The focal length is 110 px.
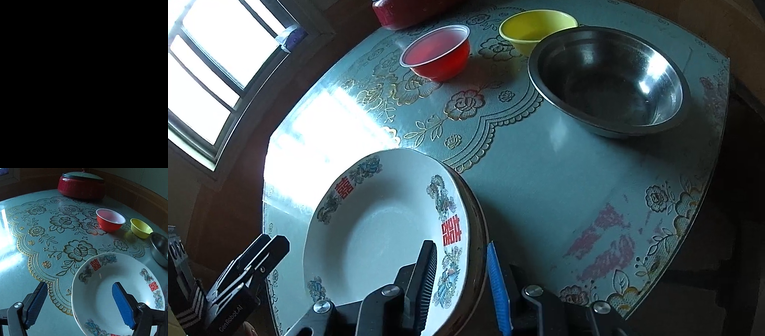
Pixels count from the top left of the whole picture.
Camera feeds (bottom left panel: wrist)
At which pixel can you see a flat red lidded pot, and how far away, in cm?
(81,185), 52.5 cm

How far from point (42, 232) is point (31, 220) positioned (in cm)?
9.7

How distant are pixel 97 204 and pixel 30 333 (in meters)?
0.657

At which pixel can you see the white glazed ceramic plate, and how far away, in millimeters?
[102,300], 205 millimeters

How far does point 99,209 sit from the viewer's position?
40.2cm

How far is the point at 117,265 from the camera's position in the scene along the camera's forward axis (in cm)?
23.6

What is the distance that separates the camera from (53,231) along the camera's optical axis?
34.3 cm

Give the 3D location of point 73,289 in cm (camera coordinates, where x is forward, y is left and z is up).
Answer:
(16.2, 1.6, -5.9)

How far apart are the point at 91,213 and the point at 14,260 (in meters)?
0.388

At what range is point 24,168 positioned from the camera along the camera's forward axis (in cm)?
80.1

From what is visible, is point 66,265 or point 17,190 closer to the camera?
point 66,265

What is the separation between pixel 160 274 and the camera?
298mm

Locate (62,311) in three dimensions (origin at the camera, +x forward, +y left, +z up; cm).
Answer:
(18.3, 4.0, -11.5)

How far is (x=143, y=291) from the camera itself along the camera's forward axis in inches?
8.47

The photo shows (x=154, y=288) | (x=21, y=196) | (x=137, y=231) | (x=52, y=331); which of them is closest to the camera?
(x=52, y=331)

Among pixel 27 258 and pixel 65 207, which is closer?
pixel 27 258

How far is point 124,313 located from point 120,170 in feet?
5.455

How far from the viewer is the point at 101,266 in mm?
221

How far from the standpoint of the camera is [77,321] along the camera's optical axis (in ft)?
0.422
